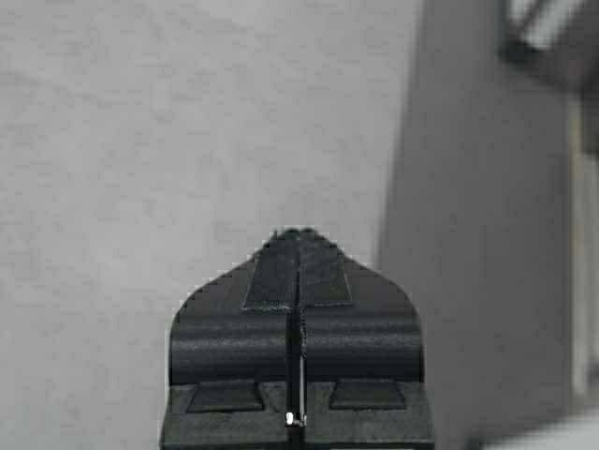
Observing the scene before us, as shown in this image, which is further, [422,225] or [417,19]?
[417,19]

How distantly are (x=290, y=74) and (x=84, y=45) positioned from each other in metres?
0.386

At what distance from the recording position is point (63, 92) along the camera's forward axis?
1047 millimetres

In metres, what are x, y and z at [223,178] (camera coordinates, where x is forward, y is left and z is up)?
(1.058, 0.180, 0.056)

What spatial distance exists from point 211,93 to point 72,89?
0.241 m

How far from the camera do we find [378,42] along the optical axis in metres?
1.294

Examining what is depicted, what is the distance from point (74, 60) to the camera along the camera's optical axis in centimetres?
108.4

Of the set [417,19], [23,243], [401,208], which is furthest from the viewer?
[417,19]

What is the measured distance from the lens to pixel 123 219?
3.172ft

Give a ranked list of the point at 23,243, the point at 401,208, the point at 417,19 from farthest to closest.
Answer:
the point at 417,19 → the point at 401,208 → the point at 23,243

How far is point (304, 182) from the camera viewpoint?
1066mm

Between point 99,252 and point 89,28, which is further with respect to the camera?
point 89,28

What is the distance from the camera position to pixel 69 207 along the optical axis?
0.952 meters

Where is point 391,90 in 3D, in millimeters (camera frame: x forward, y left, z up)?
(1233, -135, 246)

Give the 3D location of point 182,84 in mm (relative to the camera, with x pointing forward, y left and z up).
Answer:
(1116, 267, 233)

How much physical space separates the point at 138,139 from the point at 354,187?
389 millimetres

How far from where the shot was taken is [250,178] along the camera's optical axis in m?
1.060

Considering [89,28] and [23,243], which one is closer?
[23,243]

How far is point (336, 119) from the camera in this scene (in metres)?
1.153

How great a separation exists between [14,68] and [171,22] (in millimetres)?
300

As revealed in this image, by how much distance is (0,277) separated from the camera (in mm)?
874

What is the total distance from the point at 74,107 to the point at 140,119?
0.112 metres

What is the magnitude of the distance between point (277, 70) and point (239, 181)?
0.261m
